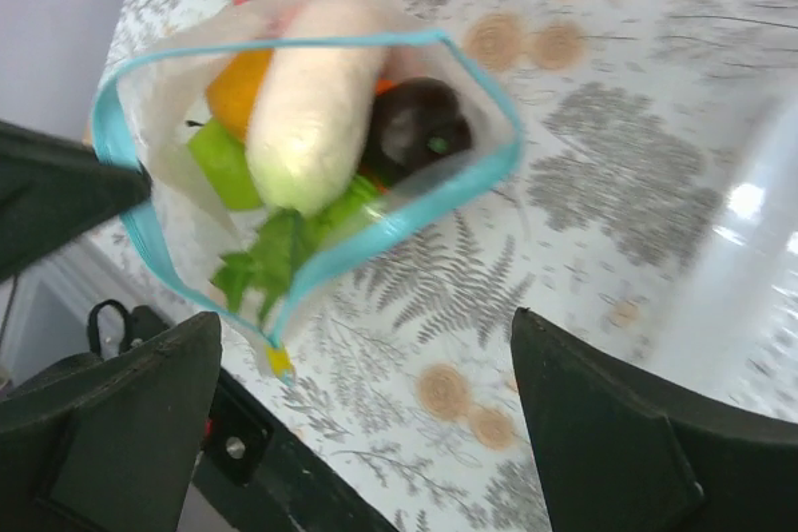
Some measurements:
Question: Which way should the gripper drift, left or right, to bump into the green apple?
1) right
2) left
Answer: 2) left

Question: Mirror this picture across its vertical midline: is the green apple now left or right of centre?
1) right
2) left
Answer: 1) right

